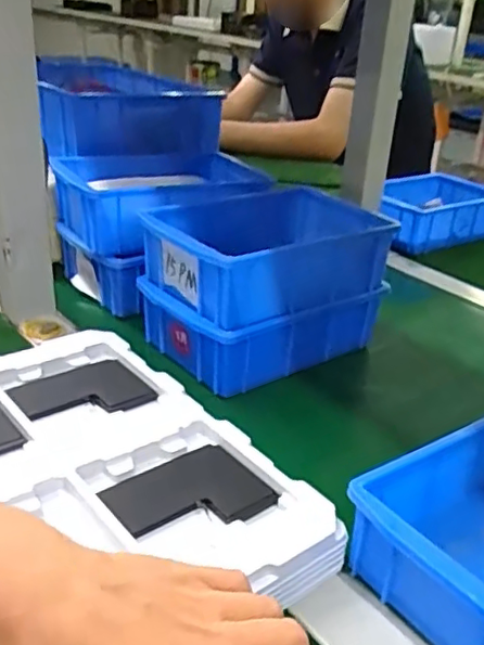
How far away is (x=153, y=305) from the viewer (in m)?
0.574

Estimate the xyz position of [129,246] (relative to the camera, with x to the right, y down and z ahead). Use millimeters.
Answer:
(-105, -71, 622)

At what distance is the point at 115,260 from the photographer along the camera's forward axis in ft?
2.045

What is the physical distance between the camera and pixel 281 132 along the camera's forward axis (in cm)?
130.0

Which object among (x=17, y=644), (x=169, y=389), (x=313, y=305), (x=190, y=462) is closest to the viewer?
(x=17, y=644)

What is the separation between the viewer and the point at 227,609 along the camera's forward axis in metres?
0.278

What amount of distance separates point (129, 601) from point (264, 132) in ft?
3.809

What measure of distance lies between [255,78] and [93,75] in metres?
0.671

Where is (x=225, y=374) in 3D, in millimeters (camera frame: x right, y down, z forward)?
(-13, 43, 532)

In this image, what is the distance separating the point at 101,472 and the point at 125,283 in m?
0.265

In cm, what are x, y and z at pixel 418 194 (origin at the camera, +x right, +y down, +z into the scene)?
(27.4, -19.8, 102.6)

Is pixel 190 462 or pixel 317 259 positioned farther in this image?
pixel 317 259

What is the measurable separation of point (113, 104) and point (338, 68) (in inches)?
28.88

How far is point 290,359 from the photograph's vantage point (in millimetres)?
567

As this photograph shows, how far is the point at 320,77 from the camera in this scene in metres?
1.425

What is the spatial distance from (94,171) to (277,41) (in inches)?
36.19

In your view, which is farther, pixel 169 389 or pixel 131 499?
pixel 169 389

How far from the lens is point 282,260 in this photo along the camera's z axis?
0.520m

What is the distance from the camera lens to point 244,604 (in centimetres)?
28.5

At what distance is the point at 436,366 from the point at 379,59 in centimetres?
38.8

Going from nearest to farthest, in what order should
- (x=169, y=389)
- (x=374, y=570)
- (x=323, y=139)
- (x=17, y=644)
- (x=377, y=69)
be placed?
(x=17, y=644)
(x=374, y=570)
(x=169, y=389)
(x=377, y=69)
(x=323, y=139)

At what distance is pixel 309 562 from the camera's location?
355mm

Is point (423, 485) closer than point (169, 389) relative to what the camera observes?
Yes
